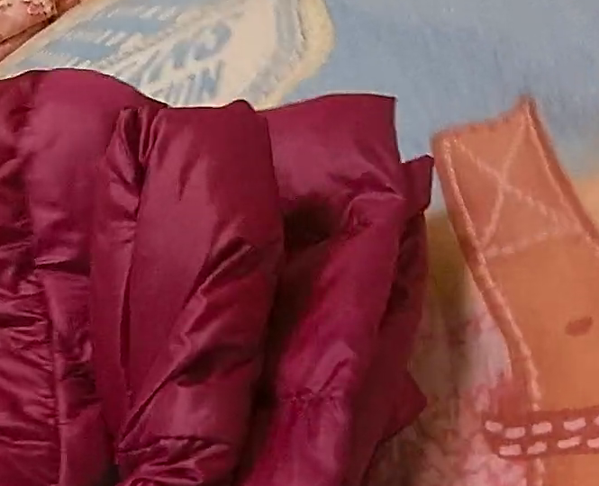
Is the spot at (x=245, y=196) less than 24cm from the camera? Yes.
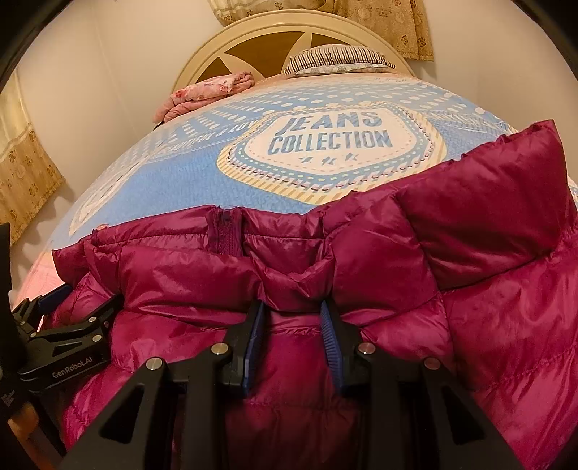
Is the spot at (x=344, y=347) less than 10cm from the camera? Yes.
